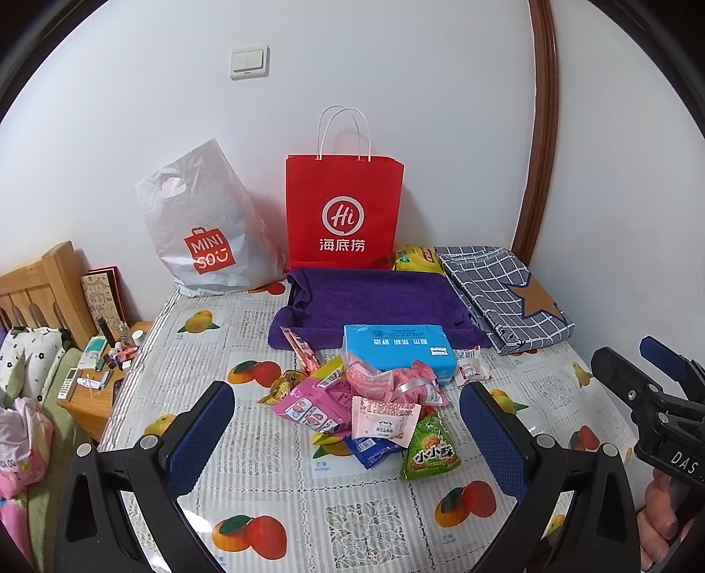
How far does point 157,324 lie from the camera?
0.447 meters

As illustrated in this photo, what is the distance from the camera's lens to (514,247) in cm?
74.4

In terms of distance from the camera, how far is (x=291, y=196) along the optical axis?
19.21 inches

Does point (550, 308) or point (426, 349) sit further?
point (550, 308)

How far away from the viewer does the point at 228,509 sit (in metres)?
0.212

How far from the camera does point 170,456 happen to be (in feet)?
0.188

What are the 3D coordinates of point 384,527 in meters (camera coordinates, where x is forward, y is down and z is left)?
(0.214, 0.234, -0.039)

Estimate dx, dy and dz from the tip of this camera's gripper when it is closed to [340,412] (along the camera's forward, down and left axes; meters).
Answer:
(0.161, 0.085, 0.008)

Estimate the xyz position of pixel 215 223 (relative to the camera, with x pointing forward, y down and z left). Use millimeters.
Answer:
(435, -151, 241)

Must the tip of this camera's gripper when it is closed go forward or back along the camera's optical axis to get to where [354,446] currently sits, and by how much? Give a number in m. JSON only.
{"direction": "forward", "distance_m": 0.156}

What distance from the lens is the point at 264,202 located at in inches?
23.32

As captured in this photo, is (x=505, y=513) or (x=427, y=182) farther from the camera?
(x=427, y=182)

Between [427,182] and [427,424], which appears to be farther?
[427,182]

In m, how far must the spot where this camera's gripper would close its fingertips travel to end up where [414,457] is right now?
0.203

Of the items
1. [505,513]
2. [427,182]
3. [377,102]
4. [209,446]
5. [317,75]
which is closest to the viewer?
[209,446]

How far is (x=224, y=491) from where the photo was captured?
0.753 ft

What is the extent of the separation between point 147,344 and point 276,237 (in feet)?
1.294

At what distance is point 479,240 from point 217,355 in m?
0.745

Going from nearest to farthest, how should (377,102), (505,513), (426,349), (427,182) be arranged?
(505,513)
(426,349)
(377,102)
(427,182)

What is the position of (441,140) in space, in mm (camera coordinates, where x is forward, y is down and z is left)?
(557, -414, -235)

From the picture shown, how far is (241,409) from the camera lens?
32.8cm

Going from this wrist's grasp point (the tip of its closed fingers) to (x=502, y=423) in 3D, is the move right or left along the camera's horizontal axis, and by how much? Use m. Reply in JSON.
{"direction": "right", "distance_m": 0.052}

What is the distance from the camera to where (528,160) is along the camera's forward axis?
1.945 feet

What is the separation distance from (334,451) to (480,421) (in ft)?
0.814

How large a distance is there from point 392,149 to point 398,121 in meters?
0.076

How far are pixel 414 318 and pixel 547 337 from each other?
294 mm

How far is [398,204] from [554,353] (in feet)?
1.504
